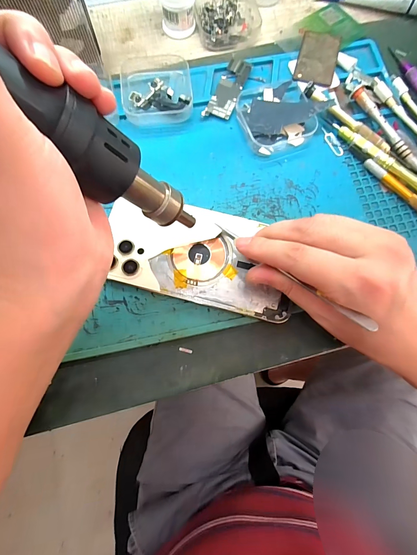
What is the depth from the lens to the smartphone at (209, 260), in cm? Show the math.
Edge pixels: (113, 255), (288, 300)
True size across the view ≈ 14.5 cm
Size in pixels = √((288 − 113)² + (300 − 255)²) = 181 px
Focal length ≈ 280 px
Depth = focal length × true size / size in pixels = 280 × 14.5 / 181 = 22.4 cm
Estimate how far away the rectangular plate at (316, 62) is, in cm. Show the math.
Edge pixels: (325, 33), (313, 84)
True size across the view ≈ 5.1 cm
Size in pixels = √((325 − 313)² + (84 − 33)²) = 52 px
Depth = focal length × true size / size in pixels = 280 × 5.1 / 52 = 27.5 cm
